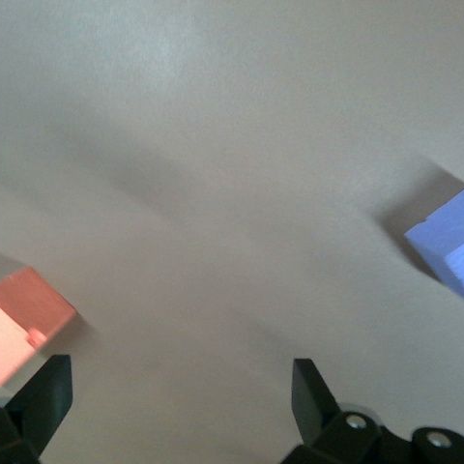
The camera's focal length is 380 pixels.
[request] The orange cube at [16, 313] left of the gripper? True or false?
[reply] true
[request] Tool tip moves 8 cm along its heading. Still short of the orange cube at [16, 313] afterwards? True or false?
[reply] true
